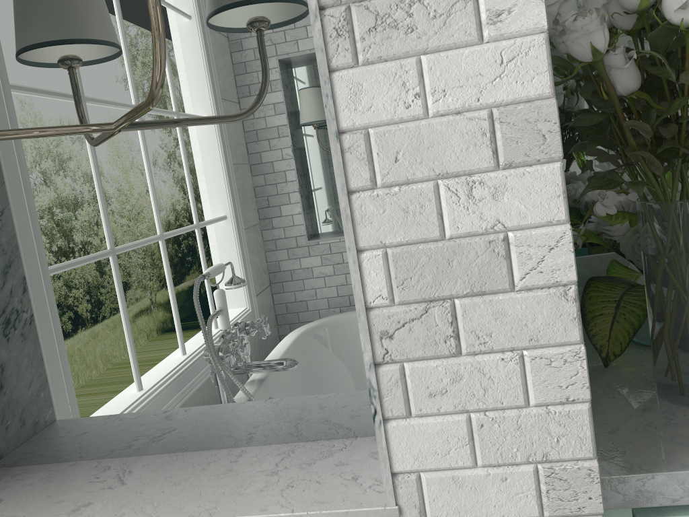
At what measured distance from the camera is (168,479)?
33.6 inches

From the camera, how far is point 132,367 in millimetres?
931

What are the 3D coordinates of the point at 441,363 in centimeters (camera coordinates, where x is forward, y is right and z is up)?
(67, 11, -15)

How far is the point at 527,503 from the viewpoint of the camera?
2.23 feet

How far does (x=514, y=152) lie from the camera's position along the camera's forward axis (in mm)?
633

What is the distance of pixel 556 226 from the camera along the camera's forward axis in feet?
2.10

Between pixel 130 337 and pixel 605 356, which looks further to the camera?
pixel 605 356

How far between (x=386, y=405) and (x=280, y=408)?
268 mm

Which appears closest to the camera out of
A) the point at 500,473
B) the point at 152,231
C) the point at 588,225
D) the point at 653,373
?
the point at 500,473

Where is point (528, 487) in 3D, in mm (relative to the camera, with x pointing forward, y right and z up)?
(678, 209, -288)

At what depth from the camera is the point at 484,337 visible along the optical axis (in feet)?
2.17

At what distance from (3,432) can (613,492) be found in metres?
0.92

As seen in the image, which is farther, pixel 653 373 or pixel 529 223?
pixel 653 373

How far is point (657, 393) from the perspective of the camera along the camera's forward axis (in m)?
0.93

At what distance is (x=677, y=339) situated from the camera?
2.84 ft

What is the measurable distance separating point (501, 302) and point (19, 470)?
822mm

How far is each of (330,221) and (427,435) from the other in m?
0.32

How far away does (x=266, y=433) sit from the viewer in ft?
2.99

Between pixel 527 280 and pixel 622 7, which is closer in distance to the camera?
pixel 527 280

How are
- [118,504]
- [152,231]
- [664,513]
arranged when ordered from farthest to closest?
1. [152,231]
2. [118,504]
3. [664,513]

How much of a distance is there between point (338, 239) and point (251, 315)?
177mm

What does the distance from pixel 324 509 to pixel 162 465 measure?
0.31 meters

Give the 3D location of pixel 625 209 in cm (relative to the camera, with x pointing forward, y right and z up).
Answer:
(111, 52, 5)
